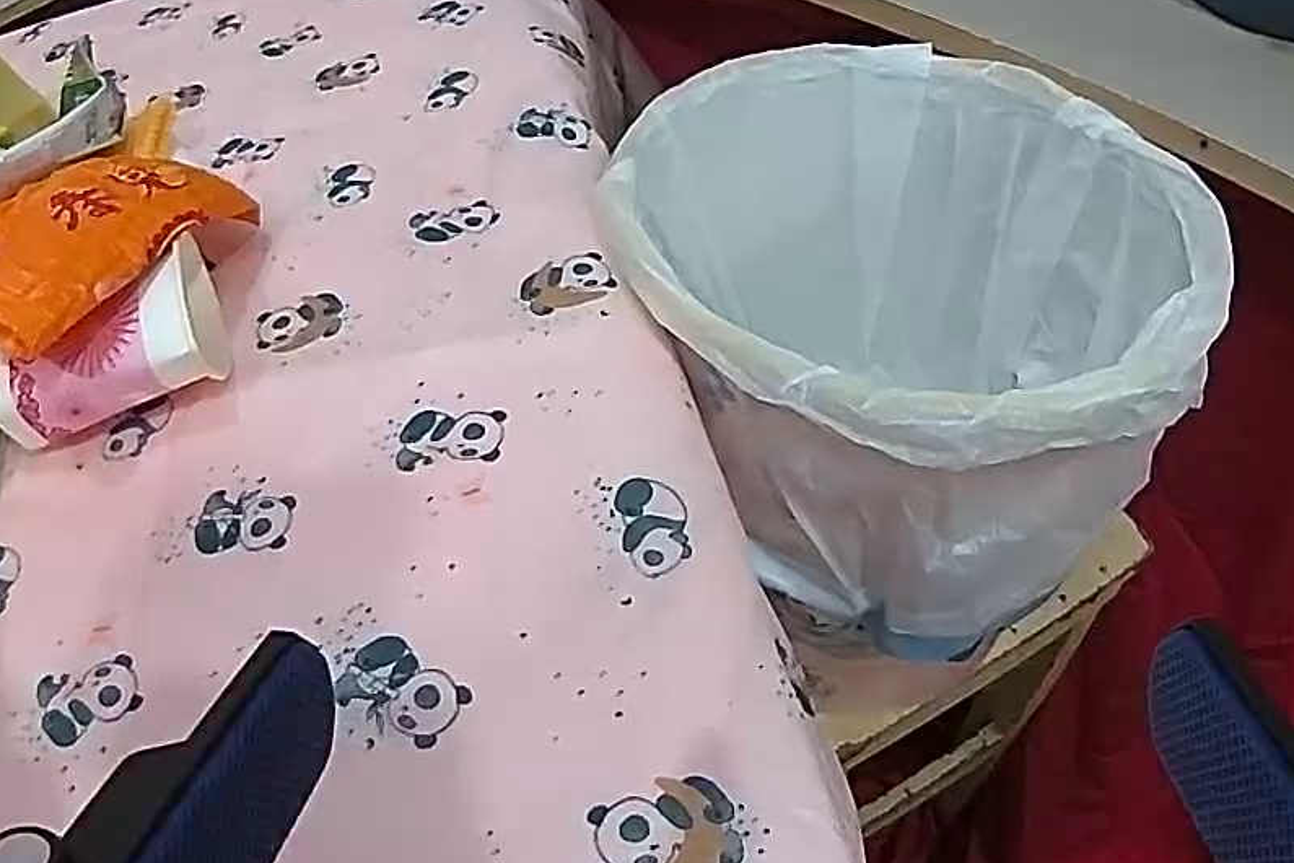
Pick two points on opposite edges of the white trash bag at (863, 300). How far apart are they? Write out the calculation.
Real size ~ 25.0 cm
Endpoints: (623, 140), (1141, 485)
Size in the image = sqrt((1141 - 623)**2 + (485 - 140)**2) = 622 px
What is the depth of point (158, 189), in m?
0.32
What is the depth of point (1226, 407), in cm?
59.0
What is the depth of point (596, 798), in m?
0.23
